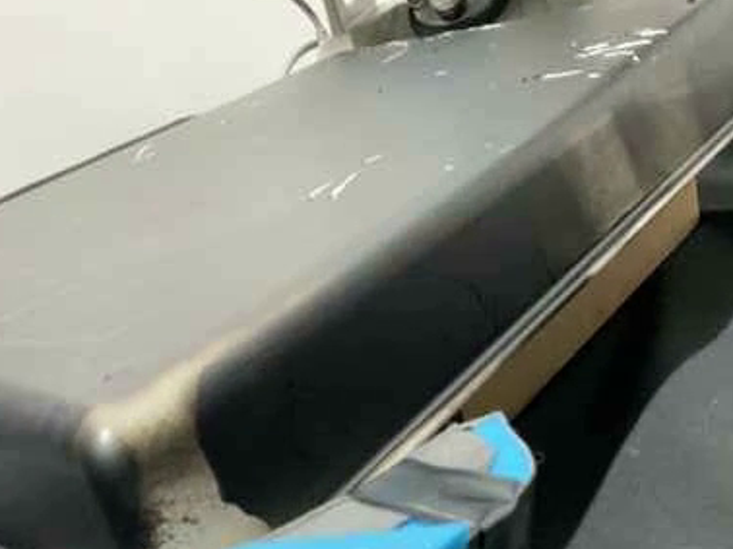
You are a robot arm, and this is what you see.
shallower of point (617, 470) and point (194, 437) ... point (194, 437)
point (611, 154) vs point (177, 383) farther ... point (611, 154)
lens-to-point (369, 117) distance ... 34.4 cm
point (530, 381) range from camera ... 32.5 cm
